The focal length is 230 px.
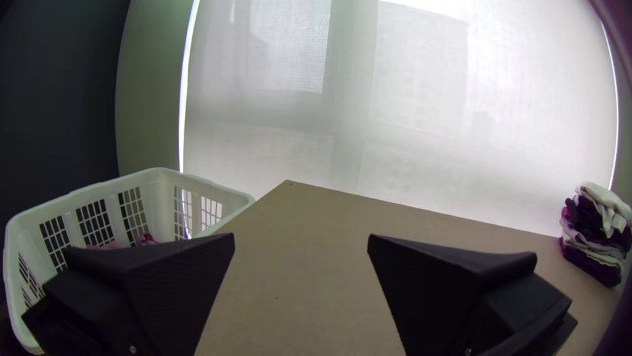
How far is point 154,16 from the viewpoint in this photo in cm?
62.3

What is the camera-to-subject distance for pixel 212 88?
657 mm

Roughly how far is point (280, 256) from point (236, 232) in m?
0.091

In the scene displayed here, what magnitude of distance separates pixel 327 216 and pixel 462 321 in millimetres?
401

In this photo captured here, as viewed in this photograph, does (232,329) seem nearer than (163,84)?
Yes

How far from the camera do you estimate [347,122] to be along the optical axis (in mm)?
580

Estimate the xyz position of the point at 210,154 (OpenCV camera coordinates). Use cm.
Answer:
(-30.2, -9.4, 72.5)

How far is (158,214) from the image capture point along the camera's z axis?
612 mm

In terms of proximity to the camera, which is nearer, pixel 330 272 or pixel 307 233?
pixel 330 272

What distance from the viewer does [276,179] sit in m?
0.680

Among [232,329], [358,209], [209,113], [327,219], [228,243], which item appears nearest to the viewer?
[228,243]

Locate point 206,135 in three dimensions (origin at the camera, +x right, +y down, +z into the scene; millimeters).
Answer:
(-317, -158, 710)

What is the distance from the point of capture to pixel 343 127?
1.921 feet

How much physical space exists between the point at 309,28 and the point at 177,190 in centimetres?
59.8

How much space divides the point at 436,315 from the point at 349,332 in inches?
7.10

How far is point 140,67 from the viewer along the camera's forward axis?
713 mm

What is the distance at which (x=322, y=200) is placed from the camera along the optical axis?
0.508 meters

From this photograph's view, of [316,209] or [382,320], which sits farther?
[316,209]

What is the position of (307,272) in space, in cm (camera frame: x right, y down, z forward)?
(1.0, 11.9, 28.3)

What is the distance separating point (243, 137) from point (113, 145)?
0.830 meters

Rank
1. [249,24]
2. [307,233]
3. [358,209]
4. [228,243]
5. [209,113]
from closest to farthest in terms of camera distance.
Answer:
[228,243] → [307,233] → [358,209] → [249,24] → [209,113]

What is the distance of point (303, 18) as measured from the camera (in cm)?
51.8

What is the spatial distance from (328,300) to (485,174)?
58.0 centimetres
